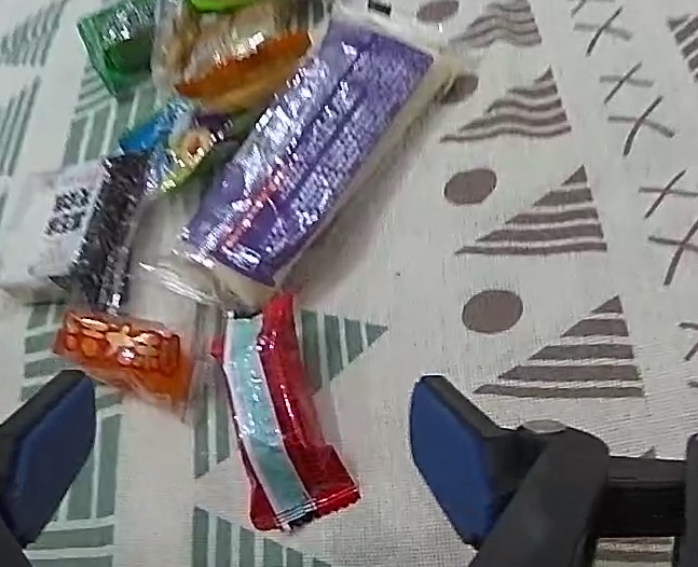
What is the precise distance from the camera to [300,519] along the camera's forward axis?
0.751ft

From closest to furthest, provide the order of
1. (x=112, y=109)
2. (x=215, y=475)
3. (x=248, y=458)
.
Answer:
(x=248, y=458) < (x=215, y=475) < (x=112, y=109)

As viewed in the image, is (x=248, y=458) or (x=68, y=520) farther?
(x=68, y=520)

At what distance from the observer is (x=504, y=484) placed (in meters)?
0.10

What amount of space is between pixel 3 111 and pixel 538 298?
0.31 metres

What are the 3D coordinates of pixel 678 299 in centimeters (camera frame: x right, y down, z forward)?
(9.1, 0.6, 21.0)

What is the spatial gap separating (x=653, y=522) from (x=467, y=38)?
23.6cm

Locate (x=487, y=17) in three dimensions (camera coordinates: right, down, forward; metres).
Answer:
(0.054, -0.099, 0.291)

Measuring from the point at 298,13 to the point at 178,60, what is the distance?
0.180 feet

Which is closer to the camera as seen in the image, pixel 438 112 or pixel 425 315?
pixel 425 315

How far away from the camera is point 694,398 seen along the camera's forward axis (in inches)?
7.76

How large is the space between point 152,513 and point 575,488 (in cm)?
19.5

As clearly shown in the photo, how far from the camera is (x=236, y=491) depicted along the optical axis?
243mm

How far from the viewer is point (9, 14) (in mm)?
465

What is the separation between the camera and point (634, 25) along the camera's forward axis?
10.17 inches

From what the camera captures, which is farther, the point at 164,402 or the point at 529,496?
the point at 164,402

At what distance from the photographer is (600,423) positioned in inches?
8.10

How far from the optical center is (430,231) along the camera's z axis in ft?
0.83

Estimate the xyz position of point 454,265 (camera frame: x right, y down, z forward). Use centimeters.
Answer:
(3.2, -0.5, 24.5)

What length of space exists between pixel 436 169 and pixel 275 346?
82 mm

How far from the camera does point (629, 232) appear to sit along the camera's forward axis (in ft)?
0.74

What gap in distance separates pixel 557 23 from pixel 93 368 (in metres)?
0.20

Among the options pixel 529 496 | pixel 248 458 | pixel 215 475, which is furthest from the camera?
pixel 215 475
